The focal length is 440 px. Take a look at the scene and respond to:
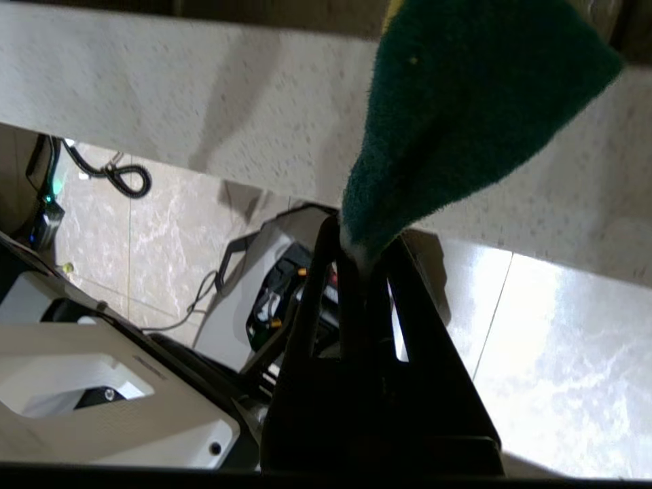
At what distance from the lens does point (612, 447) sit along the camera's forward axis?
1074 mm

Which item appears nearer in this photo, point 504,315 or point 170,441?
point 170,441

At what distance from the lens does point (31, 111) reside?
0.358 metres

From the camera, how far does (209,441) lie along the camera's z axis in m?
0.379

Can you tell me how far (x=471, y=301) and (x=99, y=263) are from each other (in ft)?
4.188

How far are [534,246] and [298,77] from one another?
0.547 ft

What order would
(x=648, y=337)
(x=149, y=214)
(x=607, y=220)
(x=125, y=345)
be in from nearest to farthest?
(x=607, y=220) < (x=125, y=345) < (x=648, y=337) < (x=149, y=214)

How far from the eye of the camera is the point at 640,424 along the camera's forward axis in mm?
1042

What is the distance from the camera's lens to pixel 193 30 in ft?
0.934

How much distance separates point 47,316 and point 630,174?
19.42 inches

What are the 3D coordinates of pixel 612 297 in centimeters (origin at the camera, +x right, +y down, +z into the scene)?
(66.0, 12.3, 102.1)

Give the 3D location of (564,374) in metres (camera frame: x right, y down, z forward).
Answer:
(0.583, 0.319, 1.085)

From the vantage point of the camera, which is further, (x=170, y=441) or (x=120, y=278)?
(x=120, y=278)

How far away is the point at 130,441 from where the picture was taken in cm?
27.7

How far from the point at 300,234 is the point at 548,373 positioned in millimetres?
706

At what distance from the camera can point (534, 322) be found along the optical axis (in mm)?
1092

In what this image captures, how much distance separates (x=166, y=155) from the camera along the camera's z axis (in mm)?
316

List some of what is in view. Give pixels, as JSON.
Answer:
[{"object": "green sponge", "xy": [458, 101]}]
